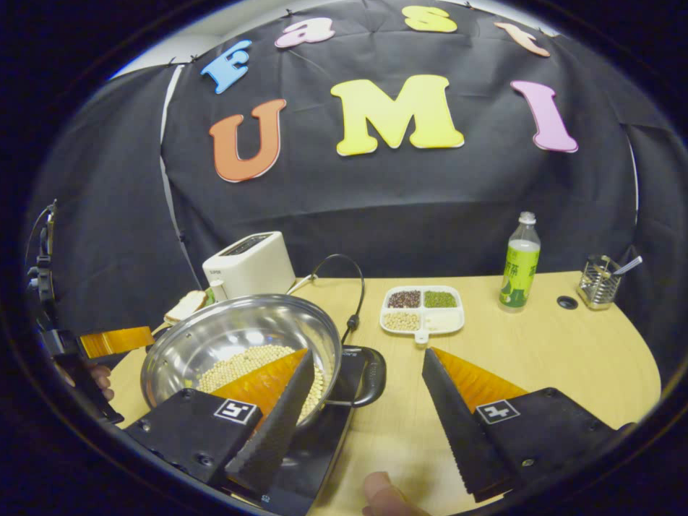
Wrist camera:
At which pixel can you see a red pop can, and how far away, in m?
I can't tell, because I don't see any red pop can.
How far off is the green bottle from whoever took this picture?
approximately 0.337 metres
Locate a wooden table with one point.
[553, 360]
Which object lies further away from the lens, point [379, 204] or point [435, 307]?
point [379, 204]
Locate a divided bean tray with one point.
[421, 309]
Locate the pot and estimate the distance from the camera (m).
[228, 338], 0.312 metres
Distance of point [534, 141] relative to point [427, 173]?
approximately 0.376 metres
